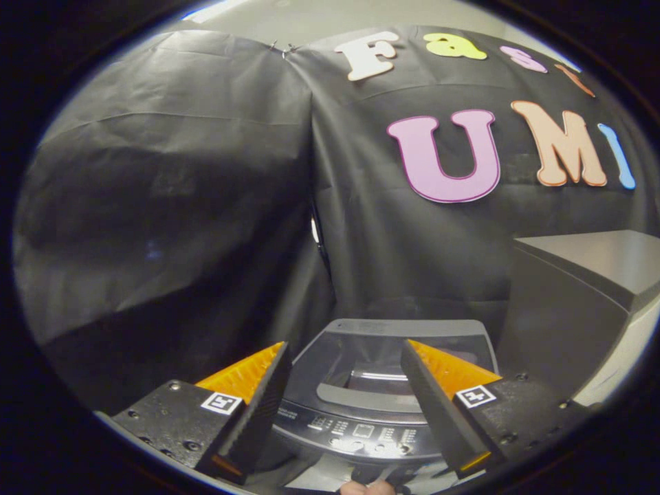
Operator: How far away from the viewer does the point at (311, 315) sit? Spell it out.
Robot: Fifty-two centimetres.
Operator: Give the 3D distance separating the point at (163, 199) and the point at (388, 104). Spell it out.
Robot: Forty-eight centimetres.
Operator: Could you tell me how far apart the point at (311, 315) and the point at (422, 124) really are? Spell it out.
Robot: Fifty-six centimetres.
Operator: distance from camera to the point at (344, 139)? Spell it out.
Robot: Forty-six centimetres.
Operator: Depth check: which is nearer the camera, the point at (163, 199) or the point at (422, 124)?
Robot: The point at (163, 199).
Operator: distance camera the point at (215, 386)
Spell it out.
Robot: Eight centimetres.
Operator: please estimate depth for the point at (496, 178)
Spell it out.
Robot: Thirty-four centimetres.
